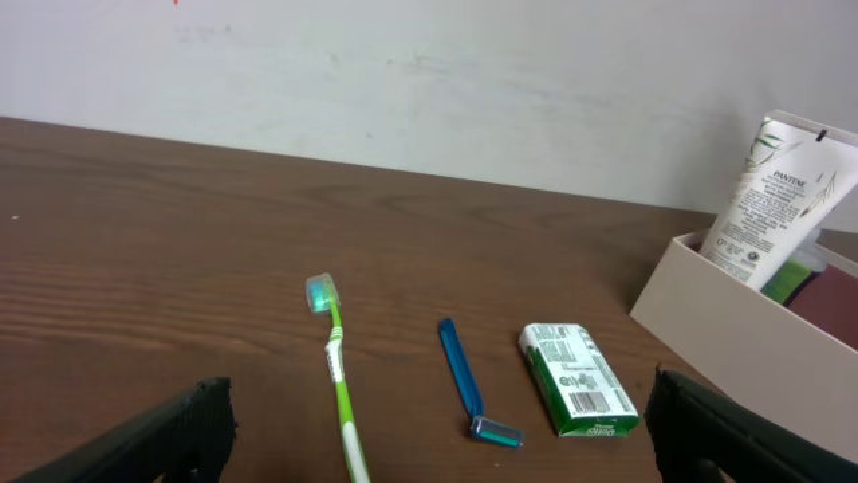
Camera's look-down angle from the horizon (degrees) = 31
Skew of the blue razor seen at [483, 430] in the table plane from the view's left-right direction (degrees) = 65
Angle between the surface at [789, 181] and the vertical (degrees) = 1
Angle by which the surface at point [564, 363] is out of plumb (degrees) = 89
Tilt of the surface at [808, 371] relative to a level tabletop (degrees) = 87
